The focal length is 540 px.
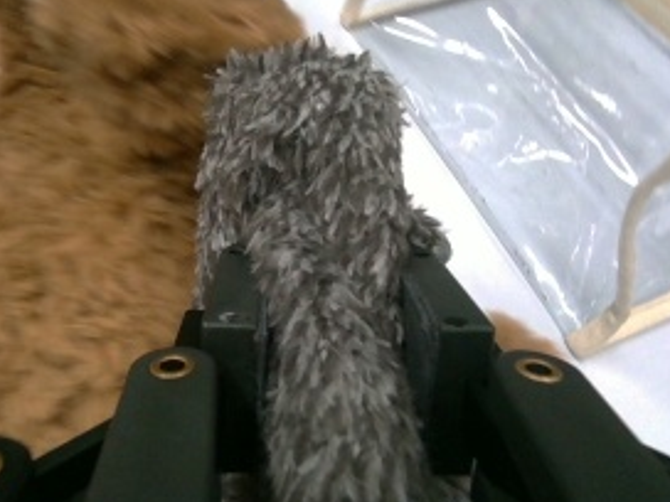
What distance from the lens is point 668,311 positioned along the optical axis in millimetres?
262

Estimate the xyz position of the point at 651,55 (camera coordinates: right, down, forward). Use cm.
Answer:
(20.4, -12.8, 37.2)

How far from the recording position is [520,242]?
276mm

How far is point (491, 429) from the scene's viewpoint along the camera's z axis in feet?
0.23

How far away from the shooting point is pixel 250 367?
0.07m

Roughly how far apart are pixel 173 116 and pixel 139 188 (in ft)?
0.07

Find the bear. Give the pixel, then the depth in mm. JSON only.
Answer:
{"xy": [57, 230], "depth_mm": 129}

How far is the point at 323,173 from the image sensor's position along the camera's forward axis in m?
0.09

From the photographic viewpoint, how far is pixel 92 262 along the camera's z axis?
12.7 centimetres

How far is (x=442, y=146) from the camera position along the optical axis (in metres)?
0.30

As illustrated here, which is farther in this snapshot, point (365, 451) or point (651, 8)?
point (651, 8)

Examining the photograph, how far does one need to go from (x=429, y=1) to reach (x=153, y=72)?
0.28m

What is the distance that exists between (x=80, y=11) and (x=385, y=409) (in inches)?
5.30

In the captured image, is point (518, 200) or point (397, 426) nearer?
point (397, 426)

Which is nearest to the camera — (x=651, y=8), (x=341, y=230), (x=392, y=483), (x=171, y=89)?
(x=392, y=483)

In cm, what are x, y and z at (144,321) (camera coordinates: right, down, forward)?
(-4.6, 1.7, 12.5)

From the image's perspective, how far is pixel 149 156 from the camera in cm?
14.8

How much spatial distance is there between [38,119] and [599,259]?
0.26 m

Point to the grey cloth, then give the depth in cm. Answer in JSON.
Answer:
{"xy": [304, 156], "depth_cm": 9.4}
